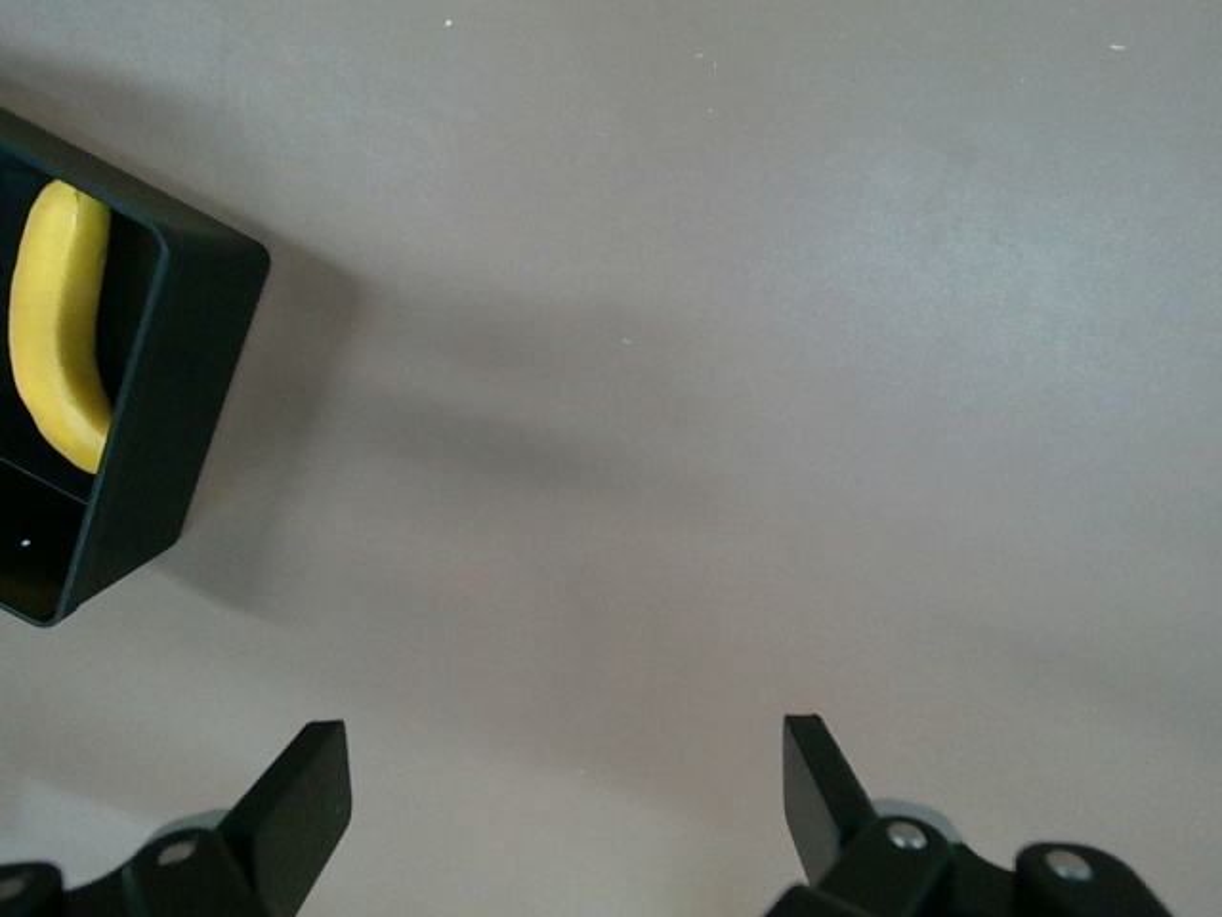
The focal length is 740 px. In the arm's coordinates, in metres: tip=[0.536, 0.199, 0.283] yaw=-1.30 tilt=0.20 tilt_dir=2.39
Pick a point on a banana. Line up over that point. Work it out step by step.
Banana: pixel (62, 256)
Going straight down, the gripper lands at: (674, 458)
Offset right in the picture ≈ -0.340 m
Offset up in the picture ≈ 0.119 m
Picture right, in the arm's axes = (cos(yaw), sin(yaw)) = (cos(-1.30), sin(-1.30)) = (0.267, -0.964)
Picture up, in the arm's axes = (-sin(yaw), cos(yaw)) = (0.964, 0.267)
Move = offset right × picture right + offset up × picture up = -0.340 × (0.267, -0.964) + 0.119 × (0.964, 0.267) = (0.024, 0.360) m
Target = tip + move = (0.536, 0.199) + (0.024, 0.360) = (0.560, 0.559) m
Length of the move = √(0.024² + 0.360²) = 0.361 m
Lined up before moving (within 0.02 m)? 0.361 ≥ 0.02, so no
